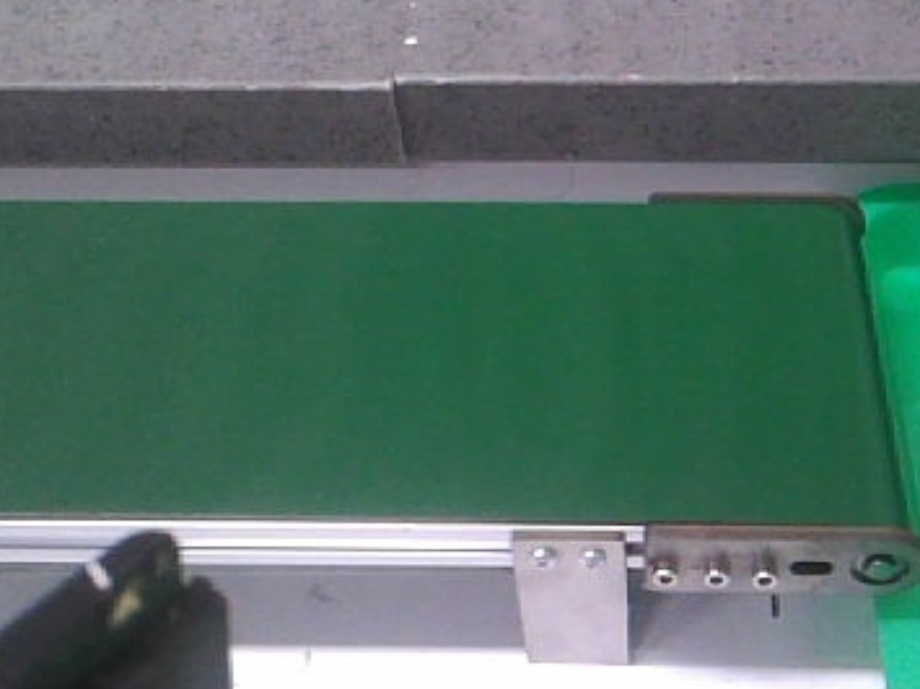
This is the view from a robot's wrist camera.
So is the small metal bracket near <568, 571> left of the fingers, or right of them? left
Estimate the distance from the camera to the small metal bracket near <568, 571>. Use centimetres. Roughly is fine. Don't use digits. thirty-eight centimetres
